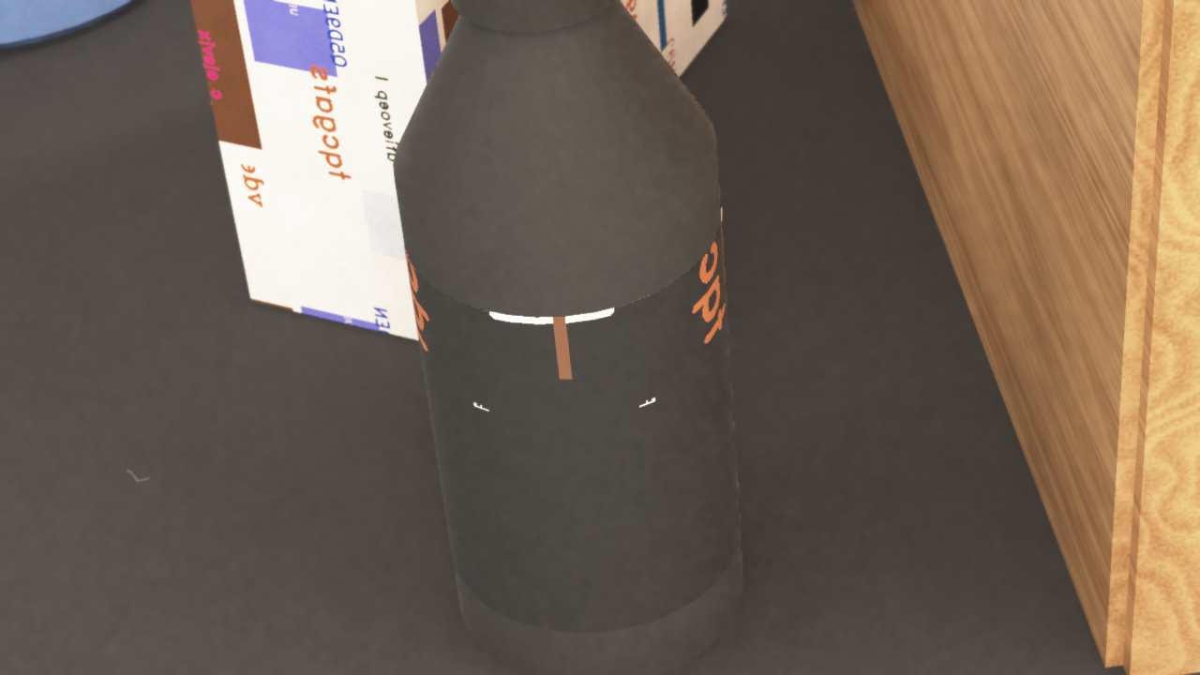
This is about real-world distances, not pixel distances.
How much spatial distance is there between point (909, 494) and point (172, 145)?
0.771ft

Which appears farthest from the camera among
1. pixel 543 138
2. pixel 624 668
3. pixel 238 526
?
pixel 238 526

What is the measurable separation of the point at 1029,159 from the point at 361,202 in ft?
0.512

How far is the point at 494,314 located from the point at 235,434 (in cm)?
14.2

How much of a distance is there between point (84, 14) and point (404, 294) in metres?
0.180

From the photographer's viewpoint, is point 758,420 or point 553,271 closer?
point 553,271

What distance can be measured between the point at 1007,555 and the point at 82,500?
200 millimetres

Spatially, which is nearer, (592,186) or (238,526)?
(592,186)

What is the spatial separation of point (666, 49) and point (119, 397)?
172mm

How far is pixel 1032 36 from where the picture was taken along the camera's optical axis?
1.625 ft

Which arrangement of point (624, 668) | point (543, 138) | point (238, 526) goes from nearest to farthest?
point (543, 138)
point (624, 668)
point (238, 526)

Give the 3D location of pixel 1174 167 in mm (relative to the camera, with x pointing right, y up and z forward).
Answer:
(95, 28, 428)

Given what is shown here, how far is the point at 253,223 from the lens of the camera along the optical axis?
0.604 meters

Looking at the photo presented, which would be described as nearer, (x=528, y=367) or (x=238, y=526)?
(x=528, y=367)

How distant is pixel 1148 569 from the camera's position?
48.4cm

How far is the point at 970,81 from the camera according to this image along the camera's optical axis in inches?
22.07

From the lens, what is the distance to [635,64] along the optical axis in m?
0.449

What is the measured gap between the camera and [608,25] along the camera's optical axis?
44.5cm

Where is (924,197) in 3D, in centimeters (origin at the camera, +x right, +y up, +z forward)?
(7.9, 3.4, 63.4)

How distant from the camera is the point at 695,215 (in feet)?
1.504

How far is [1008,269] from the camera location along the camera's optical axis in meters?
0.547

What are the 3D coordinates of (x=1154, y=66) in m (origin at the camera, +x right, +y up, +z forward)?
(0.090, 0.044, 0.421)

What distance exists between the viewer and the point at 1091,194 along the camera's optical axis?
0.465 m
